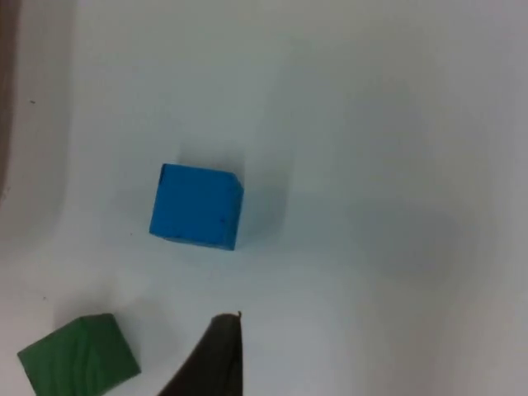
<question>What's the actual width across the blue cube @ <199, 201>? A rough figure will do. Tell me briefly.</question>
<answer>6 cm or so.</answer>
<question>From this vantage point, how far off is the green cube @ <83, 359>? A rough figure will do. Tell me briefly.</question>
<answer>The green cube @ <83, 359> sits about 32 cm away.</answer>
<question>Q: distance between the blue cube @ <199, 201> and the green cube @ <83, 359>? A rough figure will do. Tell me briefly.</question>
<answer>Roughly 12 cm.</answer>
